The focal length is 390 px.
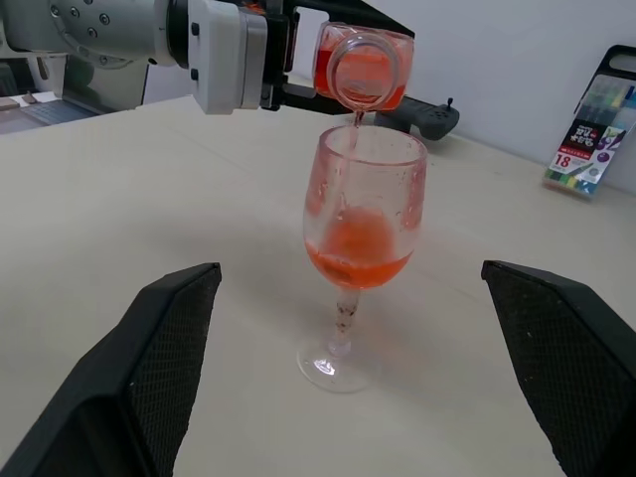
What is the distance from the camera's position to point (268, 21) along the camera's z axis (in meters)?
0.210

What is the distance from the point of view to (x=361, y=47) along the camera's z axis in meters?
0.210

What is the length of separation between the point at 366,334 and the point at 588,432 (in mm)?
260

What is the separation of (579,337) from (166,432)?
0.242 ft

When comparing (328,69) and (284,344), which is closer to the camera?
(328,69)

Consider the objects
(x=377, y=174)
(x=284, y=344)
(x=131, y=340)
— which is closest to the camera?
(x=131, y=340)

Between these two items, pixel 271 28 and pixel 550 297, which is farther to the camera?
pixel 271 28

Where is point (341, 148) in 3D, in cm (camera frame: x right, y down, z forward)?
(1.5, -5.0, 21.7)

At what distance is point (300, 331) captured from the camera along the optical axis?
318mm

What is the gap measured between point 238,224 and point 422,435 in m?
0.280

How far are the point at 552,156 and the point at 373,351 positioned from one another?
51.9cm

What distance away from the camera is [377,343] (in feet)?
1.030

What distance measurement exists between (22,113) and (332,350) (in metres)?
1.105

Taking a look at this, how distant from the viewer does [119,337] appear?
2.56 inches

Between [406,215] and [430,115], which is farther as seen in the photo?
[430,115]

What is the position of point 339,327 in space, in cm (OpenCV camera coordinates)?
(1.8, 6.4, 28.3)

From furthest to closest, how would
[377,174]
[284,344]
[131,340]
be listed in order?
[284,344] → [377,174] → [131,340]

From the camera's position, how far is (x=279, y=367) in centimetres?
29.0

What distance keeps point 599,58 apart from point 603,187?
0.187m

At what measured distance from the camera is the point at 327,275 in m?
0.241

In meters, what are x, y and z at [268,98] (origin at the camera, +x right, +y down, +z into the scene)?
(-0.027, -0.083, 0.232)

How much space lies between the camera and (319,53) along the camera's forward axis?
223 millimetres

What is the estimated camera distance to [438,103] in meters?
0.722
